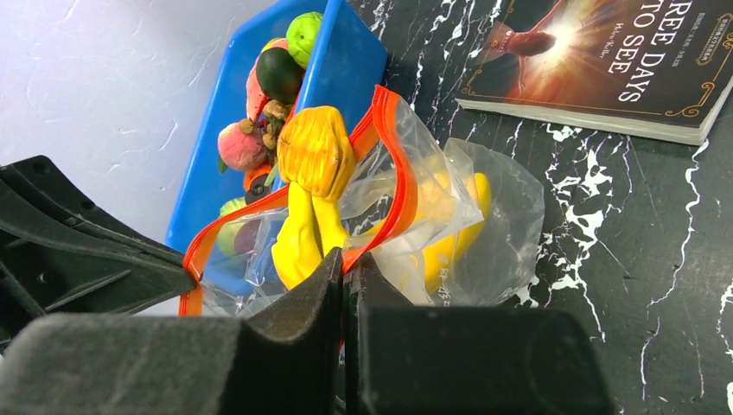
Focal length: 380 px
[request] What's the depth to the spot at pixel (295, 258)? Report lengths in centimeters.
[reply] 18.5 cm from the camera.
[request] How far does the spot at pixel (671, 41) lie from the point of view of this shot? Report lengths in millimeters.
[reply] The depth is 273 mm.
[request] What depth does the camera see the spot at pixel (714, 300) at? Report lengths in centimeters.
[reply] Close to 22.8 cm.
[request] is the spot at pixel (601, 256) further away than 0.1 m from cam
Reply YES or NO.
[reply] YES
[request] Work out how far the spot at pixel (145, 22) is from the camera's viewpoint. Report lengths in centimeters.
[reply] 62.0 cm from the camera.
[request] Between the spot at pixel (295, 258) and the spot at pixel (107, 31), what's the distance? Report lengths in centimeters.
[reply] Roughly 63.4 cm.
